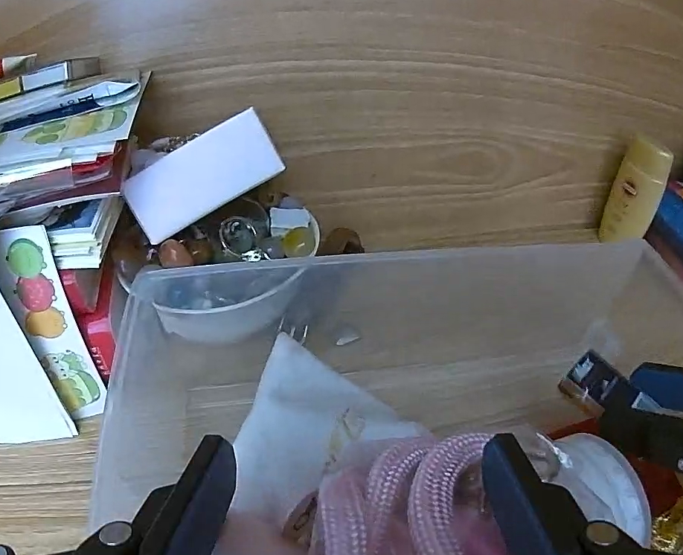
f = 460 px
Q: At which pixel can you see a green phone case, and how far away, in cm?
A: I can't find the green phone case in this picture.
Q: Where in the image do you see a white box, and how far from the camera (in cm)?
A: (205,173), 19.7 cm
Q: Which object has the greater depth, the point at (384,508) or the point at (19,442)?
A: The point at (19,442) is deeper.
